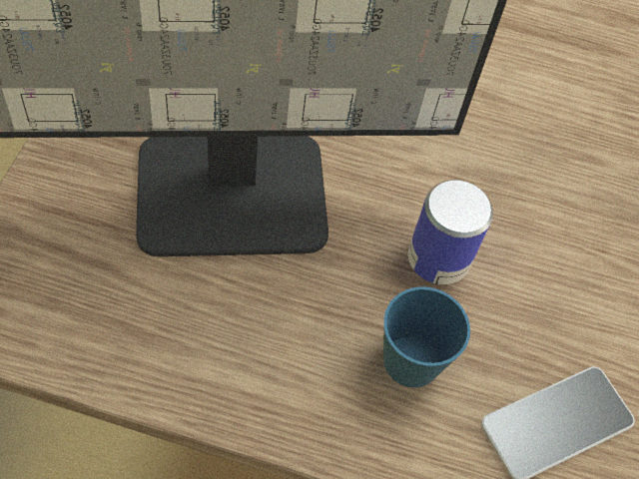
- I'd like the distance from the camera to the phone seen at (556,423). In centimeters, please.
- approx. 92.5 cm
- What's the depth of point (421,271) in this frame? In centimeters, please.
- approx. 100.0 cm
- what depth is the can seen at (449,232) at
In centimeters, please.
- approx. 92.0 cm
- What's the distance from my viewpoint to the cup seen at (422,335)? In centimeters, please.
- approx. 96.3 cm
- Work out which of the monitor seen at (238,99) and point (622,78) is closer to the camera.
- the monitor seen at (238,99)
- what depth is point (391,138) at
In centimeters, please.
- approx. 111.9 cm
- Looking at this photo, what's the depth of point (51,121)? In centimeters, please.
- approx. 90.6 cm
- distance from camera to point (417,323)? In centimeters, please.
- approx. 95.0 cm
